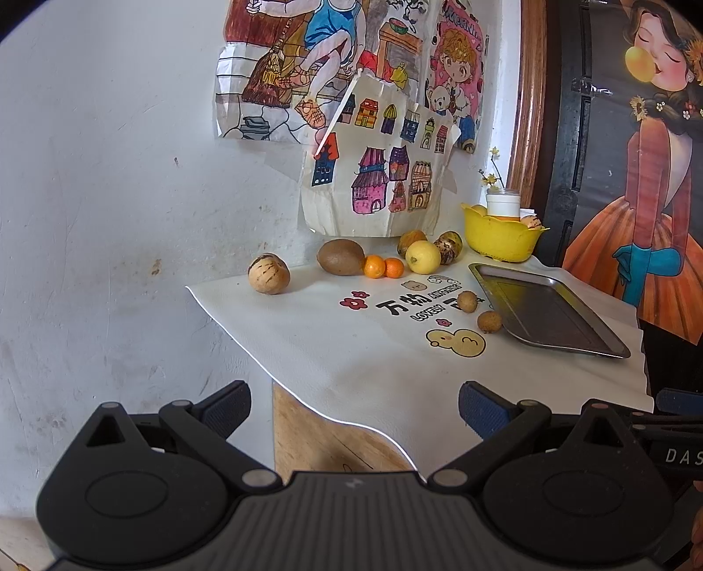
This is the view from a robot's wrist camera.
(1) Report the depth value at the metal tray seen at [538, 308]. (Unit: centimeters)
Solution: 45.5 cm.
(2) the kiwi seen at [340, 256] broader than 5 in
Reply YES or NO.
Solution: NO.
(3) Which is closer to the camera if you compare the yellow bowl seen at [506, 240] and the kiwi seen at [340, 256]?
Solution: The kiwi.
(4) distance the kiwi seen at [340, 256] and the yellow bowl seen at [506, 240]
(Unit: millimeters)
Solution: 405 mm.
